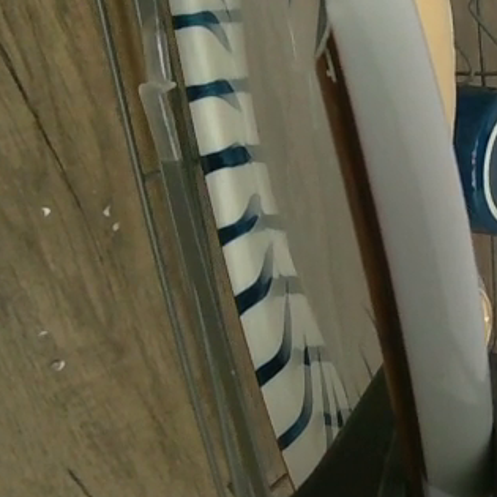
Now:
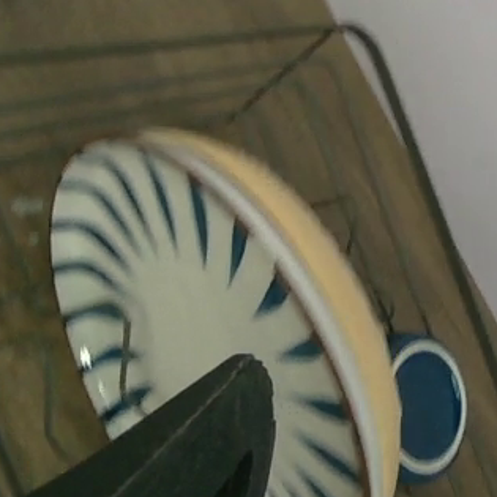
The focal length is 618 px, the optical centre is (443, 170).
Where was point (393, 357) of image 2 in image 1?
out of view
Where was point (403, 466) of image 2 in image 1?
[490, 206]
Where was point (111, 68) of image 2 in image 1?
out of view
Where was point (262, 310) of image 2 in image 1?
moved
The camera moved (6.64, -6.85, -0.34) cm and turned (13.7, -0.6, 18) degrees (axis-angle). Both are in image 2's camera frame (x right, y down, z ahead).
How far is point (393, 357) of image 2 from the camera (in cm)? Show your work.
In image 1: out of view, so can't triangulate
Estimated depth ≈ 33.7 cm
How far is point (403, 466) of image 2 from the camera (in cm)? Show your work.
In image 1: (490, 206)
Lens distortion: small
With the camera's turn undone = (490, 206) rotated by (-13.7, 0.6, -18) degrees = (531, 338)
Shift in x = 531 − 403 = 128 px
Pixels from centre = 531 − 443 = 88 px
Depth = (focal length × move right − pixels from centre × move ahead) / shift = (618 × 6.64 − 88 × (-0.34)) / 128 = (4103.52 − (-29.92)) / 128 = 4133.44 / 128 = 32.3 cm
